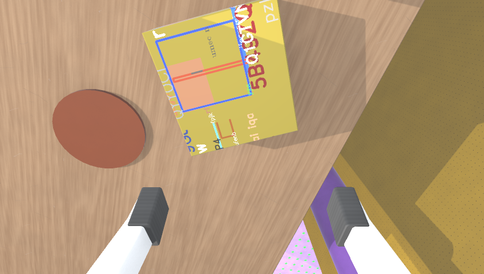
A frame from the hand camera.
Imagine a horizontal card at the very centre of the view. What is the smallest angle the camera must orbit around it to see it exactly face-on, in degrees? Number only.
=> 28
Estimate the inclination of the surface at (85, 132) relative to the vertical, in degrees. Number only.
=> 90
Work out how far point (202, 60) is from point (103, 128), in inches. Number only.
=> 5
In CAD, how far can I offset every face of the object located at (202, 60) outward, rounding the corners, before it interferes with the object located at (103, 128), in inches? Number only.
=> 2
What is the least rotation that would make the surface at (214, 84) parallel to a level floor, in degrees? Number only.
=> 0
